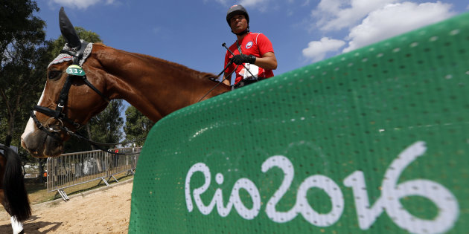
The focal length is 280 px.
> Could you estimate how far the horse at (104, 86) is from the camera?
78.3 inches
